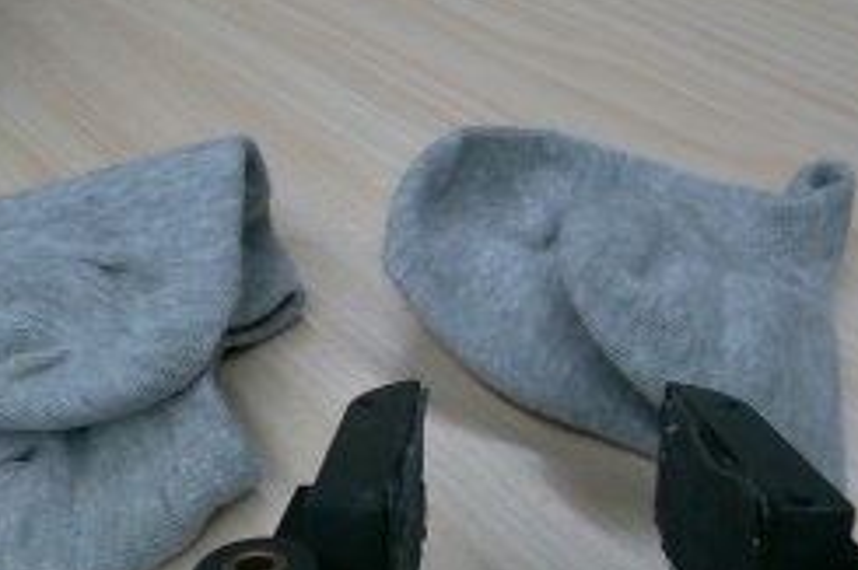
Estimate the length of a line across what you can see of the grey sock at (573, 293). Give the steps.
Actual size ≈ 9.3 cm
Edge pixels: (390, 275), (829, 320)
Apparent size = √((829 - 390)² + (320 - 275)²) = 441 px
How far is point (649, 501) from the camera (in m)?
0.15
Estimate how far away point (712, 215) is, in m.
0.17
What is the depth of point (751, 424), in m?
0.09
